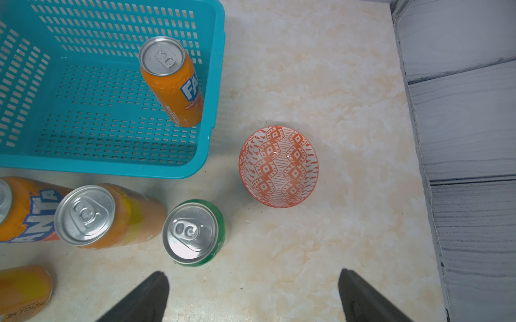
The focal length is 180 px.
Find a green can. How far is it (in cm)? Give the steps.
Location: (196, 229)
Endpoints: (172, 210), (216, 254)
Apparent span = sqrt((216 - 172)^2 + (254 - 210)^2) = 62 px
Actual span ≈ 6.0 cm
Distance from the camera = focal length * actual span / apparent span = 180 * 6.0 / 62 = 17.4 cm
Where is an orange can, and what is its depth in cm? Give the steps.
Location: (169, 74)
Endpoints: (154, 93), (193, 68)
Apparent span = sqrt((193 - 154)^2 + (93 - 68)^2) = 46 px
Actual span ≈ 5.9 cm
Distance from the camera = focal length * actual span / apparent span = 180 * 5.9 / 46 = 23.1 cm
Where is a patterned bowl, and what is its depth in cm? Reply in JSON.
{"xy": [278, 164], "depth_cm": 30.4}
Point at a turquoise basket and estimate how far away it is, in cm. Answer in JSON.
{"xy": [85, 119], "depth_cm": 31.1}
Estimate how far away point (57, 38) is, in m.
0.31
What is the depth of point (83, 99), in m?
0.32
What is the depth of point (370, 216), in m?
0.30
